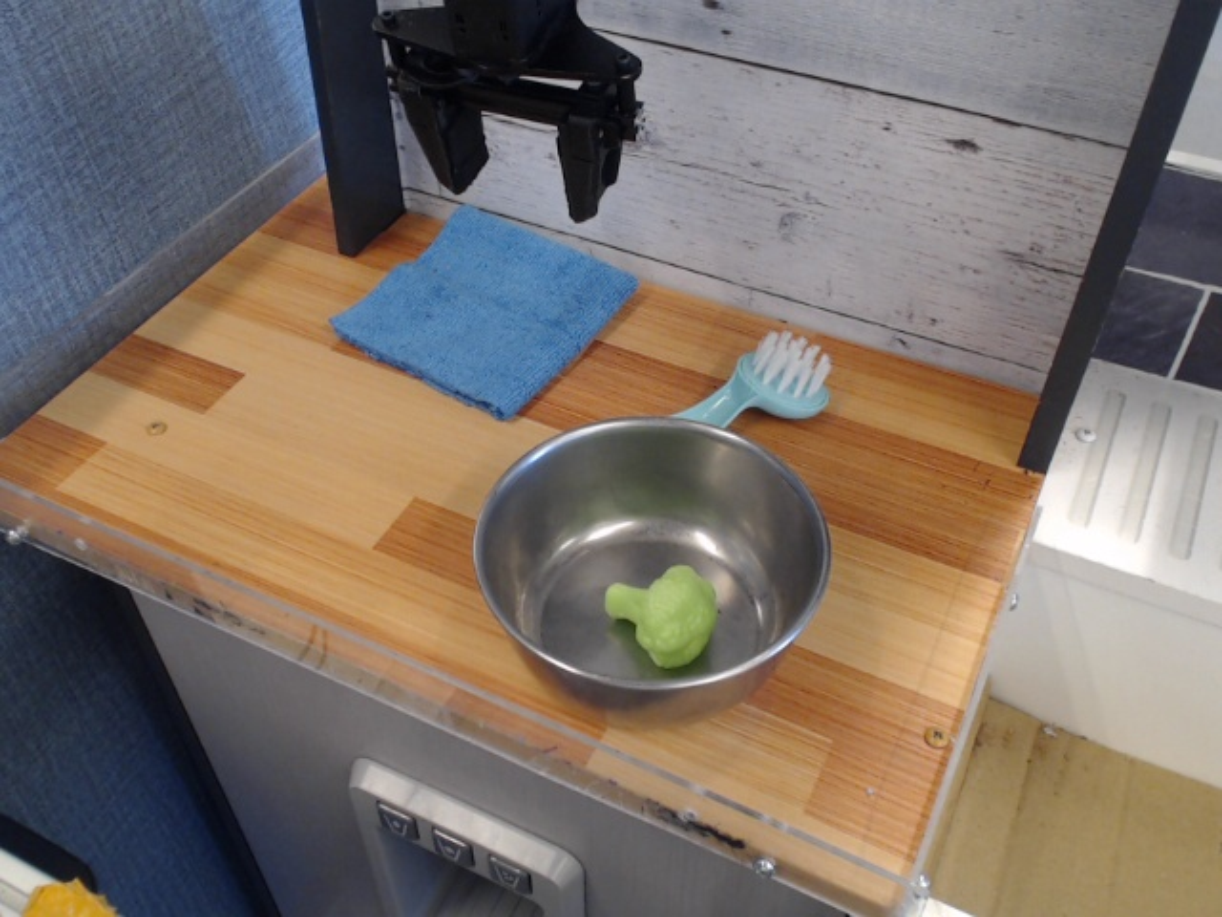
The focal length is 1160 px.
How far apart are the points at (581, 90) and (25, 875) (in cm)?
29.1
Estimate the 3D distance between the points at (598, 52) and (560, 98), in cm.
2.4
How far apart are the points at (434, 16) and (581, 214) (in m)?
0.088
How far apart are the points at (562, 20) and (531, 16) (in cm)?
2.0
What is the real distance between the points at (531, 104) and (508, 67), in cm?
2.1
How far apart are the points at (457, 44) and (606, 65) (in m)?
0.053
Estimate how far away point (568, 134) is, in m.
0.409
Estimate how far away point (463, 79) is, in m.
0.428
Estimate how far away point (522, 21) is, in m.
0.390
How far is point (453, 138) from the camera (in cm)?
44.9
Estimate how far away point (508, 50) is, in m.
0.393
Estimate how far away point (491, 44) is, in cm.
39.4
